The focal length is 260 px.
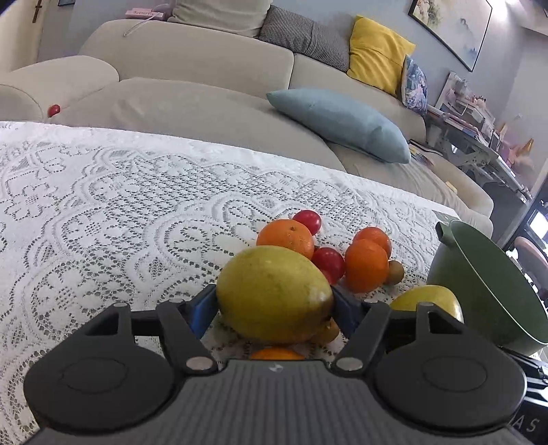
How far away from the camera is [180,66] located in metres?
0.862

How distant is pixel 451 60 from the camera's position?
124.2 cm

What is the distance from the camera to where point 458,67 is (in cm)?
127.8

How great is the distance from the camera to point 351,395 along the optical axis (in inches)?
1.89

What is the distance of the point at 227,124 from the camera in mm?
502

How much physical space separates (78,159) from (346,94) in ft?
4.062

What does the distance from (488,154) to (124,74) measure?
1.905 metres

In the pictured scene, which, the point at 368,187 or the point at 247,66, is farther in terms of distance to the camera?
the point at 247,66

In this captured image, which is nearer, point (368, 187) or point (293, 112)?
point (368, 187)

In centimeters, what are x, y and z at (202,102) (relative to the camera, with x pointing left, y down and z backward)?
(18.4, -31.7, -56.8)

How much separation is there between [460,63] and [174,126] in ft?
6.901

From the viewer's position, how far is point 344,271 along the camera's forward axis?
21.7cm

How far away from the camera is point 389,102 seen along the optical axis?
1.228 m

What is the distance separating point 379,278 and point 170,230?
7.45 inches

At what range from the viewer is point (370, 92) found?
1.173m

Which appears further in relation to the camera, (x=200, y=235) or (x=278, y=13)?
(x=278, y=13)

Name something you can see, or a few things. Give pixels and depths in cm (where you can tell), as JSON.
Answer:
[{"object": "colander", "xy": [480, 274]}, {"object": "beige sofa", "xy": [206, 103], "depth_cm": 56.5}, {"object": "white lace cloth", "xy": [103, 205]}, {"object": "small red fruit", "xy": [53, 110]}, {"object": "yellow-green pear", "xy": [274, 291], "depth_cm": 11.7}]

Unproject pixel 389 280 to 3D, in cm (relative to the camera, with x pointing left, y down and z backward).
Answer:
(-11.8, 5.4, -24.2)
